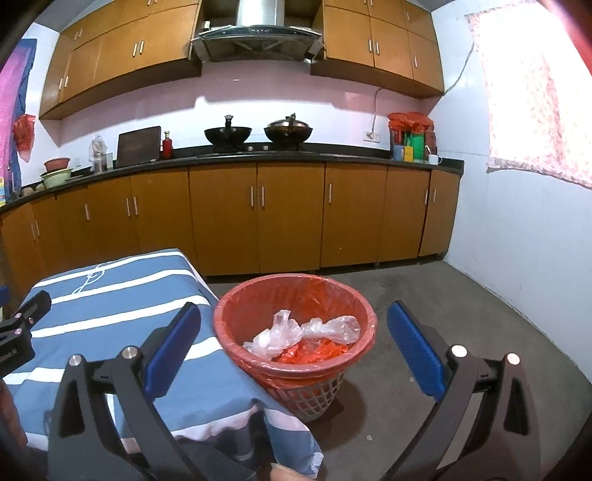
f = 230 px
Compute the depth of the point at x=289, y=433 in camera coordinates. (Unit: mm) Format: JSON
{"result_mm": 240}
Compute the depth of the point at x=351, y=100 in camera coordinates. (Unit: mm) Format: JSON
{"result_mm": 1598}
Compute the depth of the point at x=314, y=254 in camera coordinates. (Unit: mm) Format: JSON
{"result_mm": 1404}
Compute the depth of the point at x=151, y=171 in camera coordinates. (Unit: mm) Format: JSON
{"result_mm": 1042}
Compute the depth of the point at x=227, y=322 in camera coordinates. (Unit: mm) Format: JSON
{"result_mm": 367}
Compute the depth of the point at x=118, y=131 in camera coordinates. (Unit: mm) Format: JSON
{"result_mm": 1320}
